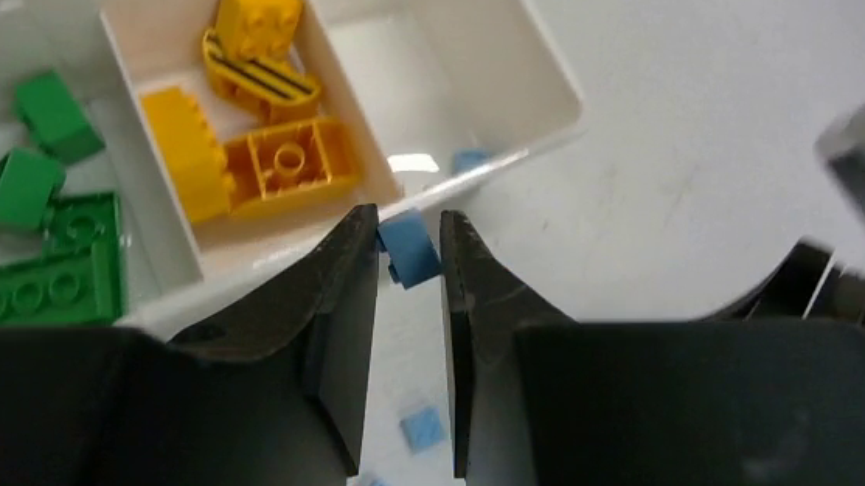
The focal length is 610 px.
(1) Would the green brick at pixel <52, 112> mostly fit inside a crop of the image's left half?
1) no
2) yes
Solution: 2
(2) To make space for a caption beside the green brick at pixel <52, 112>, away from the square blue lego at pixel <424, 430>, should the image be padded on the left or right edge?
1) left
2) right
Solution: 1
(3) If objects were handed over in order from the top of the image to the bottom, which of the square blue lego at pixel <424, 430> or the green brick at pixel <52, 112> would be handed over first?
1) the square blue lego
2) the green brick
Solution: 2
